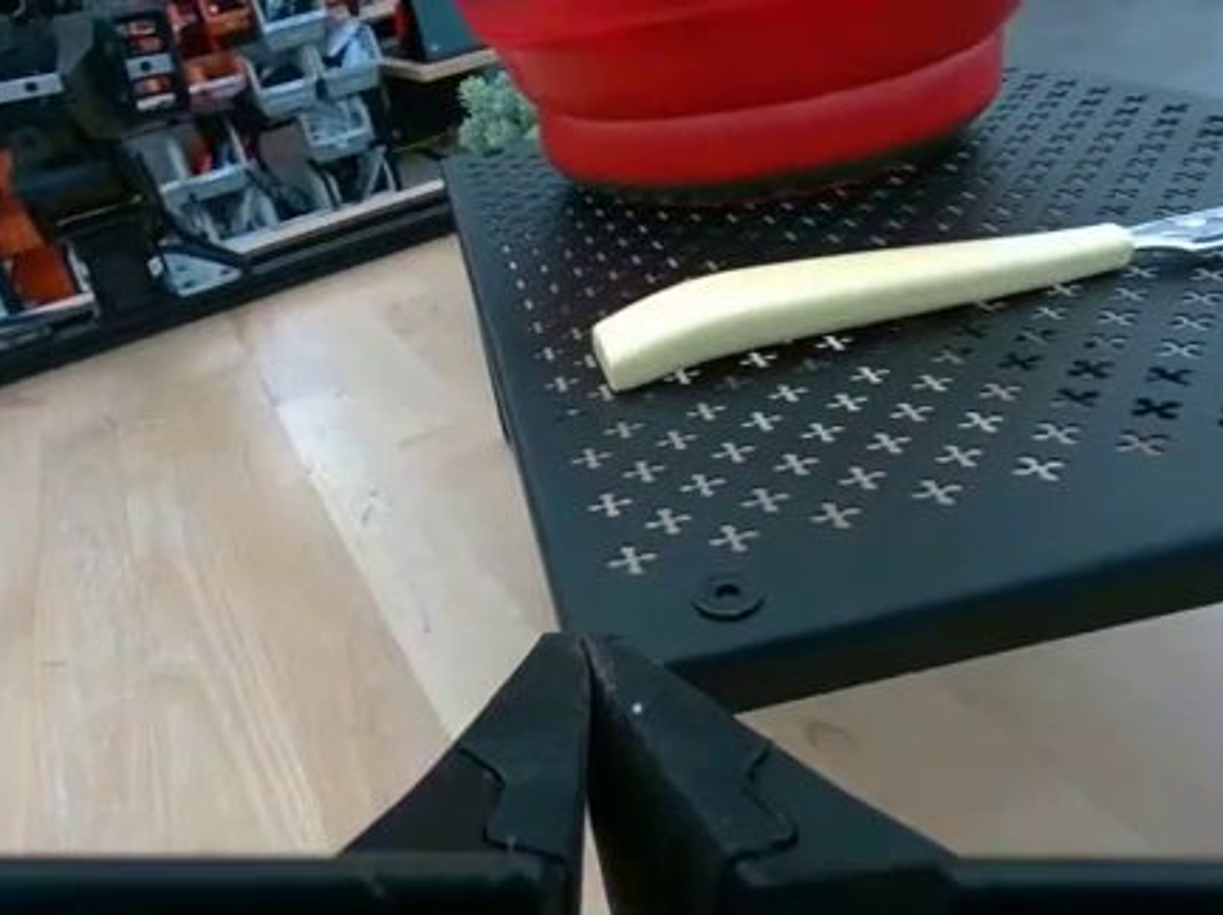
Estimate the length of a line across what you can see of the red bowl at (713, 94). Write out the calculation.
Actual size ≈ 12.5 cm
Edges: (526, 94), (992, 94)
Size in the image = 992 - 526 = 466 px
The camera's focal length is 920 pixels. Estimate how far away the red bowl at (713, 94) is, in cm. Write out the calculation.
Depth = focal length × actual size / size in the image = 920 × 12.5 / 466 = 24.7 cm
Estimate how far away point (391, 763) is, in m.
0.300
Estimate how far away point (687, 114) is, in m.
0.235
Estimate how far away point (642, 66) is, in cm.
22.7
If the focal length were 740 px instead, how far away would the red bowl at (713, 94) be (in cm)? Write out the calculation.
Depth = focal length × actual size / size in the image = 740 × 12.5 / 466 = 19.8 cm
